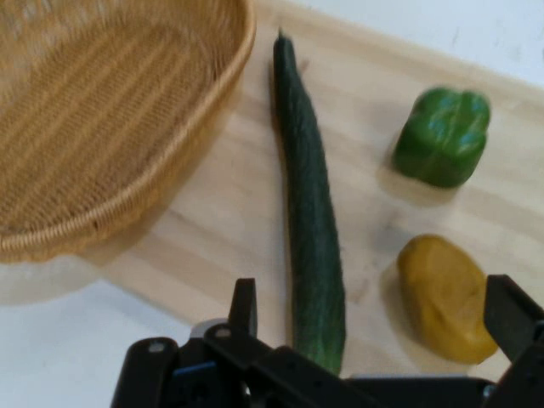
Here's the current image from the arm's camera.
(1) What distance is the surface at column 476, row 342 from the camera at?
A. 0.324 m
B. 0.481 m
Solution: A.
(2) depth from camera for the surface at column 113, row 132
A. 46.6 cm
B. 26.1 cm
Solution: A.
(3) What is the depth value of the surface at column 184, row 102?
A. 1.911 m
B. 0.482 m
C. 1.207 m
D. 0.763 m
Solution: B.
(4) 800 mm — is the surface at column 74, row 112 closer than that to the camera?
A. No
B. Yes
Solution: B.
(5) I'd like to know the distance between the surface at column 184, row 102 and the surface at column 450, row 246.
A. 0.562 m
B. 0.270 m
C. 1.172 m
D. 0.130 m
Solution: B.
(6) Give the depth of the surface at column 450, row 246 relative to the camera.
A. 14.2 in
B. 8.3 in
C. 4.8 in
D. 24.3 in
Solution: A.
